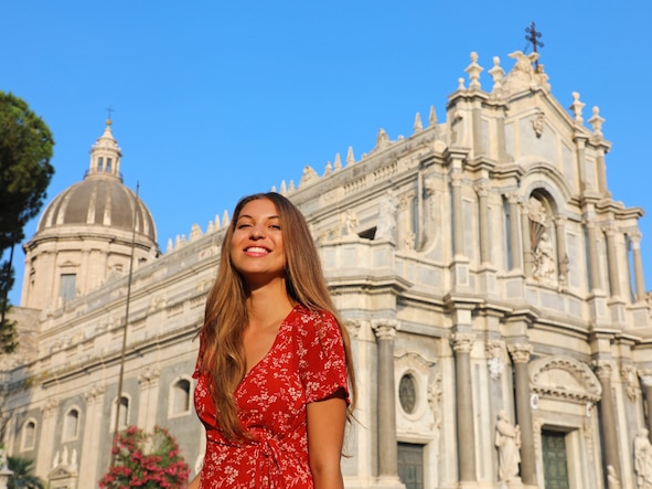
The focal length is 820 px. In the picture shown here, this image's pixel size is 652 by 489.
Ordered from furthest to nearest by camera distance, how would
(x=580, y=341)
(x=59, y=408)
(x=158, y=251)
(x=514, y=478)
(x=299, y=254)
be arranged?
1. (x=158, y=251)
2. (x=59, y=408)
3. (x=580, y=341)
4. (x=514, y=478)
5. (x=299, y=254)

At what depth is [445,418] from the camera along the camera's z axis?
24.4 m

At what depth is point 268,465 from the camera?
111 inches

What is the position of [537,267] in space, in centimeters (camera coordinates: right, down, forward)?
(736, 81, 2856)

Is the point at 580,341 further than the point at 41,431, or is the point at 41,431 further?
the point at 41,431

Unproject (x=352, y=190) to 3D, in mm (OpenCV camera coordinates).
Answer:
(960, -1960, 29758)

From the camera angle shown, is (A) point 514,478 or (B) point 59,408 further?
(B) point 59,408

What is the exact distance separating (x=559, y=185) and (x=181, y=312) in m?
14.3

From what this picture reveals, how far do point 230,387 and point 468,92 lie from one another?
1020 inches

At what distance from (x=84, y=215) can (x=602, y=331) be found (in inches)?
1591

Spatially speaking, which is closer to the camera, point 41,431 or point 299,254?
point 299,254

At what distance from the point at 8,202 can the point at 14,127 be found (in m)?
1.92

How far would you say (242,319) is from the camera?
10.6 feet

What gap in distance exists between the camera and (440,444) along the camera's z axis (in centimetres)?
2413

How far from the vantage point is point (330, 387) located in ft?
9.27

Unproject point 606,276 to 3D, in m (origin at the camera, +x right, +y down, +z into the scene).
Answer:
(10.26, 1.17, 30.11)

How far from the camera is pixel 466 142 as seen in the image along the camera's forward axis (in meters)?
27.3

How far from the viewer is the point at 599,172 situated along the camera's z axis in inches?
1238

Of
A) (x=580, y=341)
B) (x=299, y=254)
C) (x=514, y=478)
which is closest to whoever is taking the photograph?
(x=299, y=254)

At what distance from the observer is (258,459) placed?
2.86 metres

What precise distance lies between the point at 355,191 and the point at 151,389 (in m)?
10.1

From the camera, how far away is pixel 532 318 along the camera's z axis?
2625 centimetres

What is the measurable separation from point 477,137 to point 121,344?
15.8 metres
